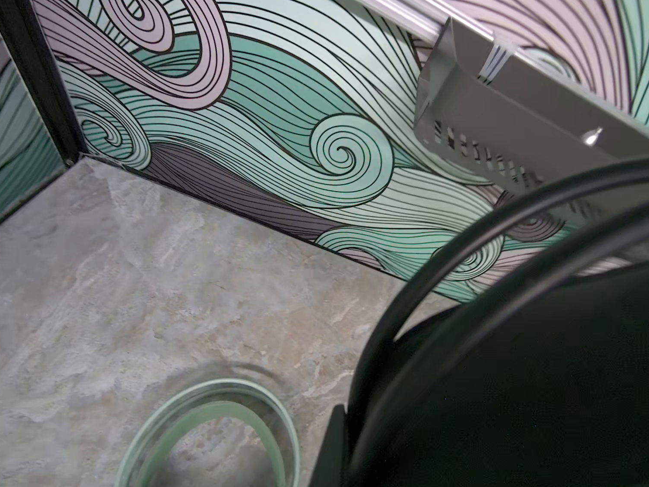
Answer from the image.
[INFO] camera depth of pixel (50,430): 13.4 in
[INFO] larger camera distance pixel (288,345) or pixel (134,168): pixel (134,168)
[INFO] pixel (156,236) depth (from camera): 19.8 in
